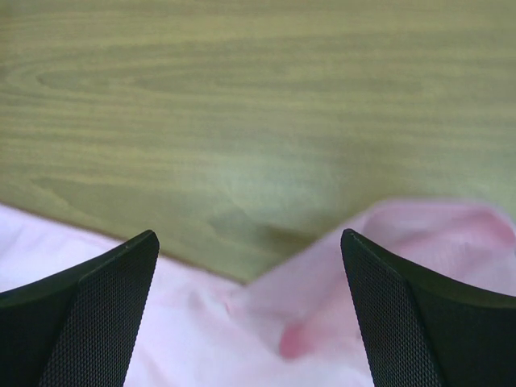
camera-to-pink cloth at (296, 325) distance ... 200 mm
